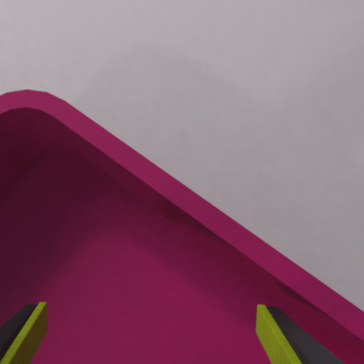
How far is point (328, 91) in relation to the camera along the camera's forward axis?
187mm

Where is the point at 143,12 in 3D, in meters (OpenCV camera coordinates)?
(-0.021, -0.093, 0.198)

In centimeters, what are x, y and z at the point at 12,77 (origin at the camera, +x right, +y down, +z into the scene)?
(-9.0, -5.6, 18.6)

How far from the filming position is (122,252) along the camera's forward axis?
16.1 cm

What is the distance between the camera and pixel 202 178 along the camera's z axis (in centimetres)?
17.4

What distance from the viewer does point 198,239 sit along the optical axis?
0.155m

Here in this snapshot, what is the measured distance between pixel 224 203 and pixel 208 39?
89 millimetres

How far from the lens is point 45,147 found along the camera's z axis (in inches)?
6.55

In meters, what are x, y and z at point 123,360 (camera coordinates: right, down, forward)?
(-0.025, 0.074, 0.150)

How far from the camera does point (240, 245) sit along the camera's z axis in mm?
118

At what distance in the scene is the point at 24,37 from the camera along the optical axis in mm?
192

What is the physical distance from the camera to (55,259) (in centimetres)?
15.9

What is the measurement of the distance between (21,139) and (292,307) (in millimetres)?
132

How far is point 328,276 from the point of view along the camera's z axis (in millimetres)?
164
